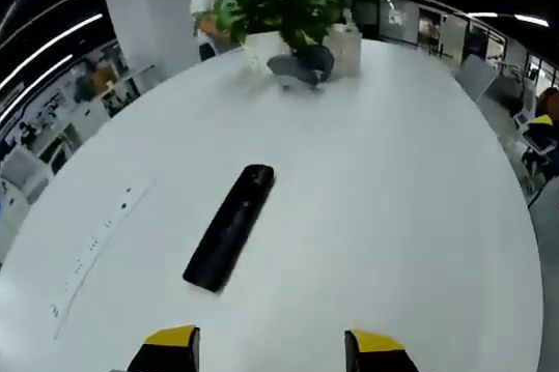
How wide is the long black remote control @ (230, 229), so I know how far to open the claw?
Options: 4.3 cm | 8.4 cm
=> 4.3 cm
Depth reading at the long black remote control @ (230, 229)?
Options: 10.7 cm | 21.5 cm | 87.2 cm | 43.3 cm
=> 21.5 cm
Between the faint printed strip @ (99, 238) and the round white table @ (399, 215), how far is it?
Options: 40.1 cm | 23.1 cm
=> 40.1 cm
